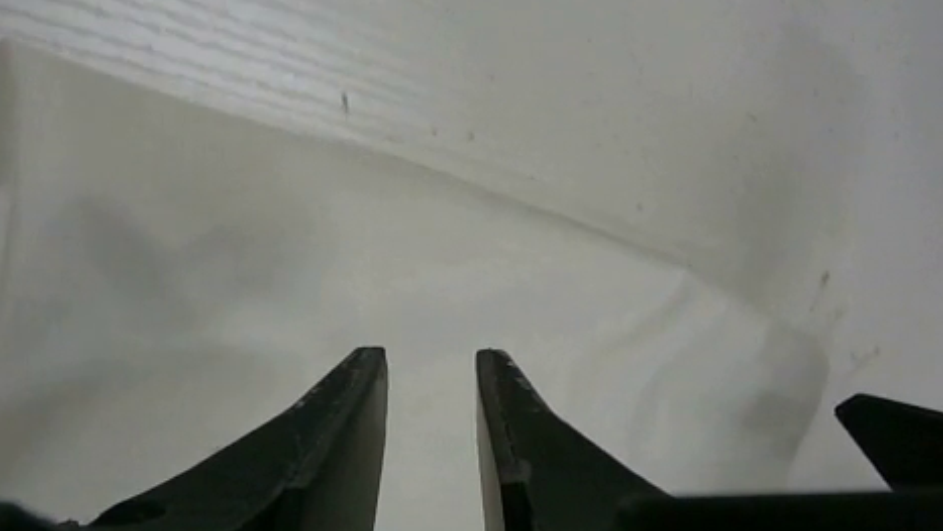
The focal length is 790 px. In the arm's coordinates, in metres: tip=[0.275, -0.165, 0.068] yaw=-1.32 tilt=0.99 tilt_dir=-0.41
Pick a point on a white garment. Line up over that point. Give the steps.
White garment: at (146, 269)
Where the gripper would land: (267, 320)
Error right in the picture ≈ -0.029 m
Error up in the picture ≈ 0.016 m
Picture right, in the arm's axes = (cos(yaw), sin(yaw)) = (cos(-1.32), sin(-1.32)) = (0.248, -0.969)
Picture up, in the arm's axes = (-sin(yaw), cos(yaw)) = (0.969, 0.248)
Move = error right × picture right + error up × picture up = -0.029 × (0.248, -0.969) + 0.016 × (0.969, 0.248) = (0.008, 0.032) m
New position = tip + move = (0.275, -0.165) + (0.008, 0.032) = (0.283, -0.133) m
Distance to move = √(0.008² + 0.032²) = 0.033 m
Lined up already (within 0.02 m)? 0.033 ≥ 0.02, so no
